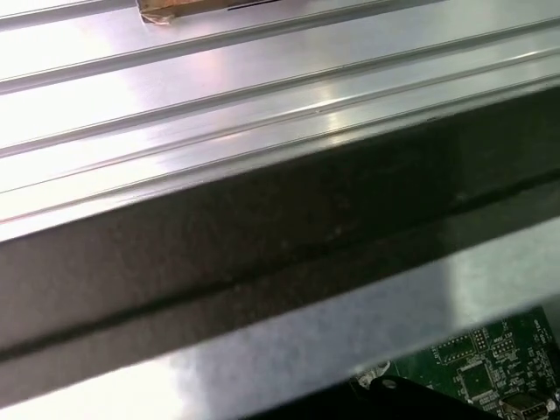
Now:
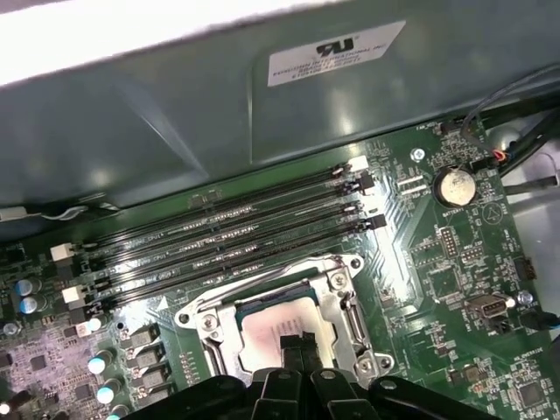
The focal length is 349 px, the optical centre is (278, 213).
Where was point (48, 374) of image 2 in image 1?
out of view
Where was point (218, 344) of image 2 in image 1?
out of view
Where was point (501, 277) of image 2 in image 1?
[536, 372]
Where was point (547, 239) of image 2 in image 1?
out of view
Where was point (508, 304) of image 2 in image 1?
[549, 408]
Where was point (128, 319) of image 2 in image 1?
out of view
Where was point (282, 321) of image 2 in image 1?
out of view
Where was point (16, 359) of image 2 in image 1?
out of view
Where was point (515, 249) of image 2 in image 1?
[547, 341]
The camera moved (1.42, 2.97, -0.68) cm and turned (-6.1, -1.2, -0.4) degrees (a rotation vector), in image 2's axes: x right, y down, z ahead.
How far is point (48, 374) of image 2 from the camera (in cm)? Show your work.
In image 1: out of view, so can't triangulate
Depth by eye ~ 17.2 cm
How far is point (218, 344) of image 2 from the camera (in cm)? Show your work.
In image 1: out of view, so can't triangulate
Depth by eye ~ 17.5 cm
